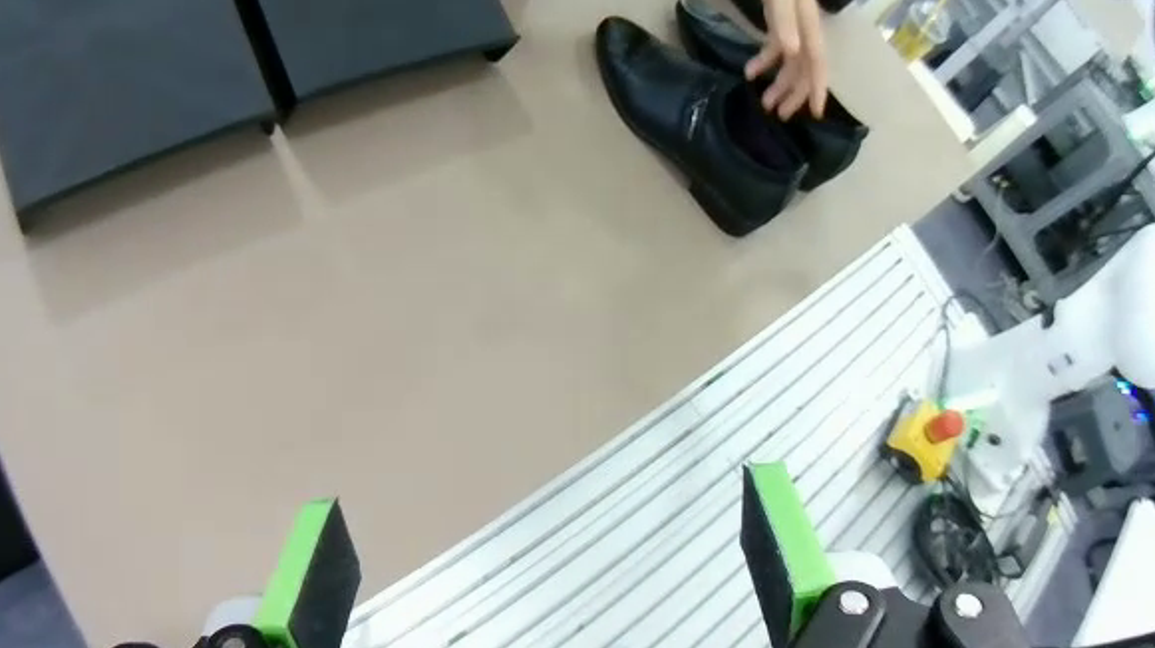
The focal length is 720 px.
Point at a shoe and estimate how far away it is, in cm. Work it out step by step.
Pixel: (698, 114)
Edges: (656, 149), (737, 75)
Span in the image = √((737 − 656)² + (149 − 75)²) = 110 px
Real span ≈ 10.8 cm
Distance = focal length × real span / span in the image = 720 × 10.8 / 110 = 70.7 cm
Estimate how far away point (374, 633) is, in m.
0.568
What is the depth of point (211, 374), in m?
0.477
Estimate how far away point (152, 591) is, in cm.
40.4
